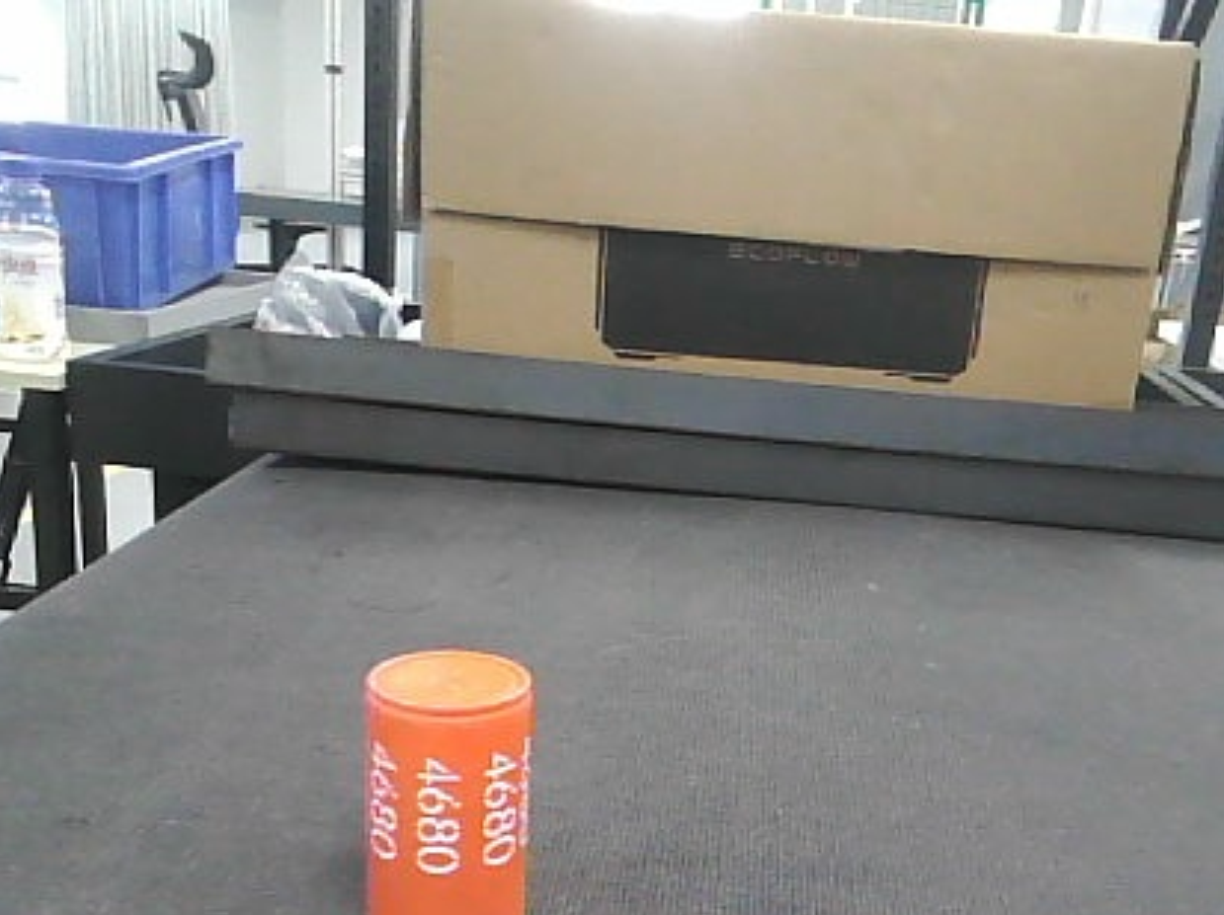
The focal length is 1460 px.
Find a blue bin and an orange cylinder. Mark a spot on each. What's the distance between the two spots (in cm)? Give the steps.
Blue bin: at (117, 226), depth ≈ 147.6 cm
Orange cylinder: at (451, 809), depth ≈ 38.8 cm
Offset across the image ≈ 68.1 cm
Depth offset = 147.6 − 38.8 = 108.8 cm
Straight-line distance = √(offset across the image² + depth offset²) = √(68.1² + 108.8²) = 128.4 cm
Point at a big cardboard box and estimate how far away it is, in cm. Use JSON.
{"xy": [792, 193], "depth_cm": 88.4}
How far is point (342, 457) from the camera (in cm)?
93.6
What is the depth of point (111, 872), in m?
0.45
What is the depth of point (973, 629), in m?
0.72
